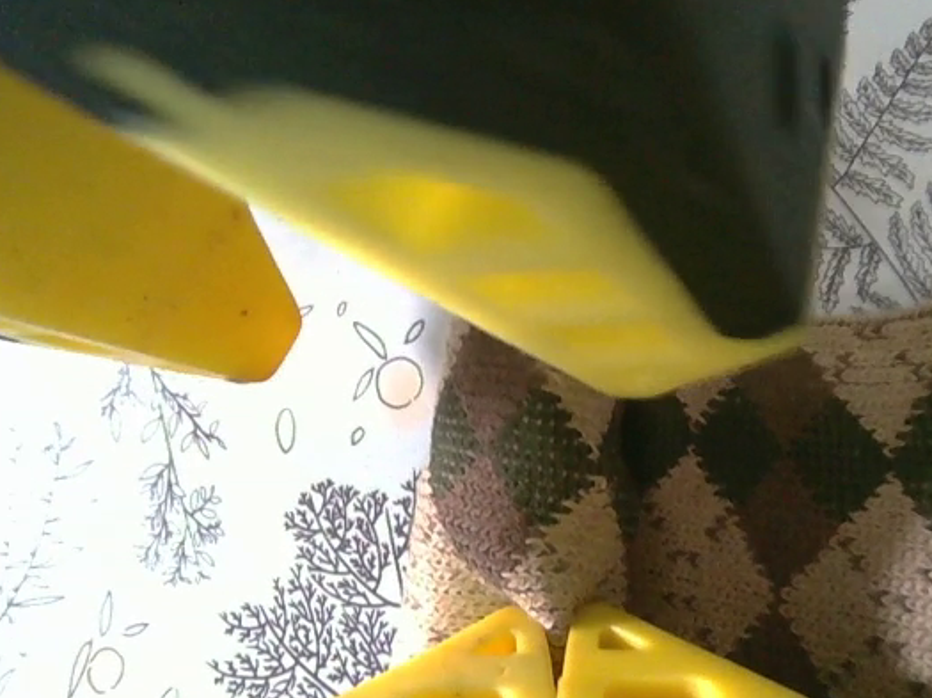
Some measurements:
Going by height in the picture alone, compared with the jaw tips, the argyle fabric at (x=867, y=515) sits higher.
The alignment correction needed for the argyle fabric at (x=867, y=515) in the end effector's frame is 4.3 centimetres to the right and 1.5 centimetres up.
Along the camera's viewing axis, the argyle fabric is 9.4 centimetres out.
